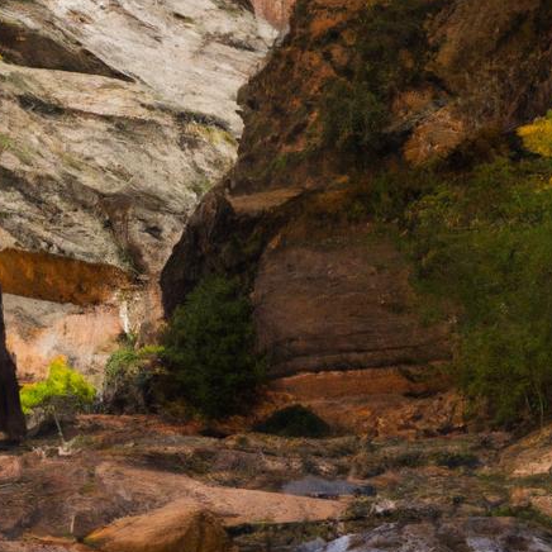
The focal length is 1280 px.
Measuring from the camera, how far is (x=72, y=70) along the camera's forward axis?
6544 cm

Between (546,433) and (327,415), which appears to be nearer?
(546,433)

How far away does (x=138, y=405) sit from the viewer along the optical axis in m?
35.8

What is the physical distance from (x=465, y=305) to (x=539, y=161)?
3502 mm

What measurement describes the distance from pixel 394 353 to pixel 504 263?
7183 millimetres

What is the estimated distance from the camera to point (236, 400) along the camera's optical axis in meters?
32.2

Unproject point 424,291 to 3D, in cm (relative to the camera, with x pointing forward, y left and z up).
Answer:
(2668, -310, -33)

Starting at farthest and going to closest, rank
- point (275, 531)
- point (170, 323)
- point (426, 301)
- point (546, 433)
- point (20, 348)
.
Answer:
point (20, 348), point (170, 323), point (426, 301), point (546, 433), point (275, 531)

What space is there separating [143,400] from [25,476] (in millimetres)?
21654

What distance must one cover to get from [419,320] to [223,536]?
19.2 m

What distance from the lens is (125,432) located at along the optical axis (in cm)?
2942

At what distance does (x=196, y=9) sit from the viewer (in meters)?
76.8

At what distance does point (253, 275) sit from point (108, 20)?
38789 mm

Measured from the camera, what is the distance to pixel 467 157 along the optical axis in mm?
29293

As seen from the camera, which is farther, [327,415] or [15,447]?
[327,415]

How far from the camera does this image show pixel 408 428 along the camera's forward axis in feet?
88.5

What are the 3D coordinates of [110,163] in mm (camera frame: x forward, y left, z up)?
(59584, 7597, 5198)

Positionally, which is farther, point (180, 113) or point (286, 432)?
point (180, 113)

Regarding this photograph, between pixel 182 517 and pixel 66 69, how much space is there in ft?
189

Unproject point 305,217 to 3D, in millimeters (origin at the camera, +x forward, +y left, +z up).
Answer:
(32940, -766, 1515)

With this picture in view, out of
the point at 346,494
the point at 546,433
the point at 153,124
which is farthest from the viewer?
the point at 153,124

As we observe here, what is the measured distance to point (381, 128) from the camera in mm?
31834

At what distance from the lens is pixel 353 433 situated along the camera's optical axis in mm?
28142
